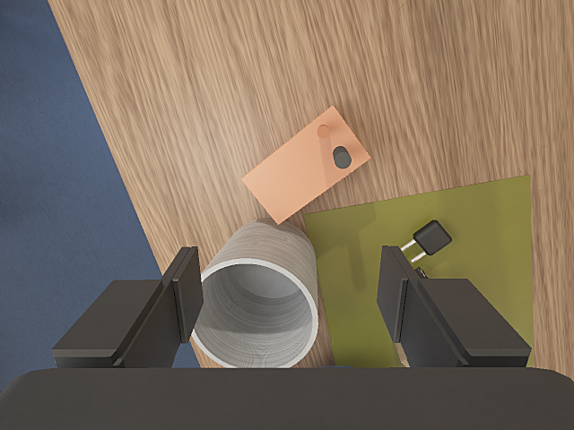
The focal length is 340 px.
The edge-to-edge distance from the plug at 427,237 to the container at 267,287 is 97 mm.
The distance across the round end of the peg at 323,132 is 11 mm.
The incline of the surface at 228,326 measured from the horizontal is 88°.
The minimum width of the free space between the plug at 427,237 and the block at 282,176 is 106 mm.
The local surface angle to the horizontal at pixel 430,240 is 0°.
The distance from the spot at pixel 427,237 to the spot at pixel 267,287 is 196 mm.
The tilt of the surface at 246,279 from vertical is 90°.
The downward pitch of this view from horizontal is 72°.
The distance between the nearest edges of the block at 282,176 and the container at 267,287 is 7 mm.
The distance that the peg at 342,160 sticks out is 47 mm.
